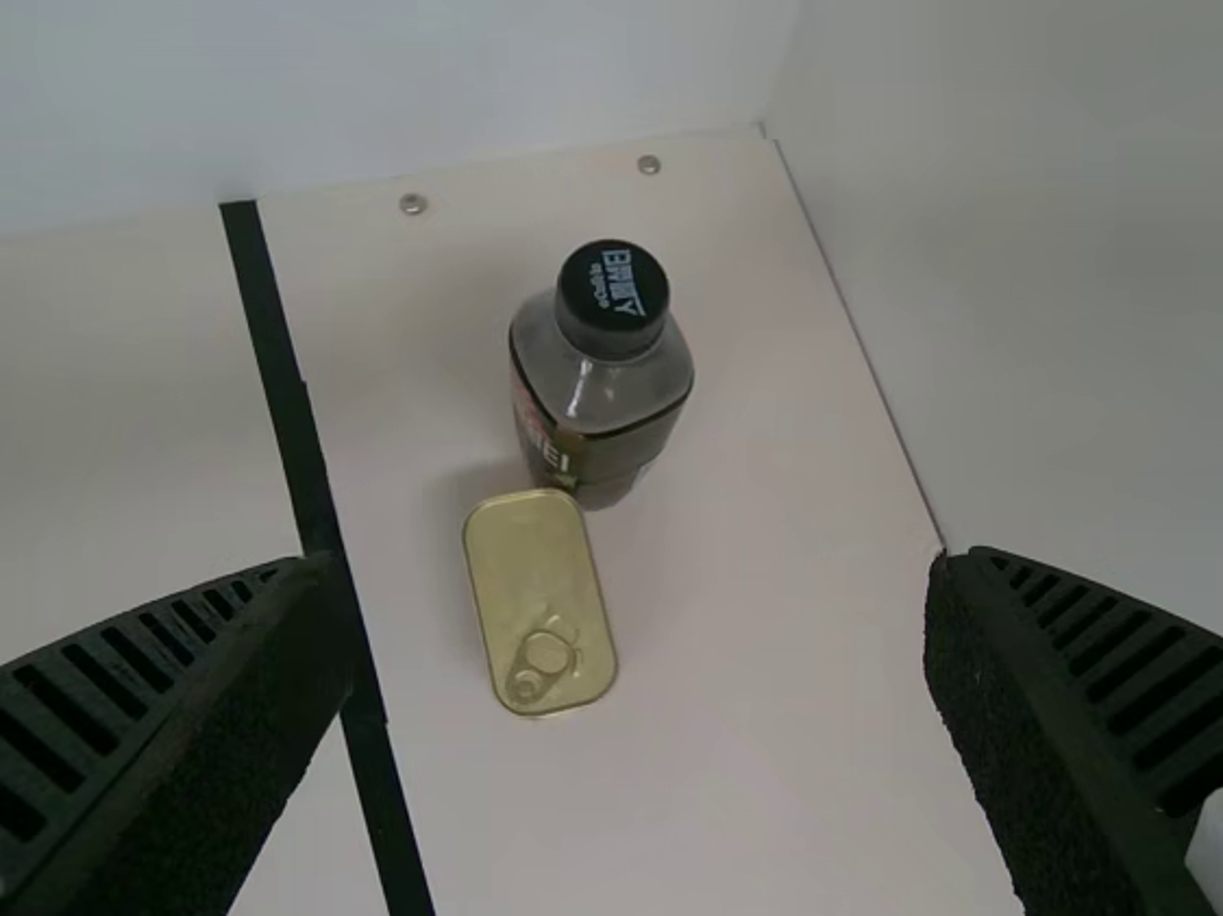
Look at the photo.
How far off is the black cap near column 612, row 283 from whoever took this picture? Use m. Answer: About 0.296 m
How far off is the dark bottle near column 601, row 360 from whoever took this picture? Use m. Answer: About 0.307 m
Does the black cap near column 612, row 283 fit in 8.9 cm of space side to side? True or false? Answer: True
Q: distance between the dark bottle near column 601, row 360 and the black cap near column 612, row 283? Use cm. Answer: About 2.7 cm
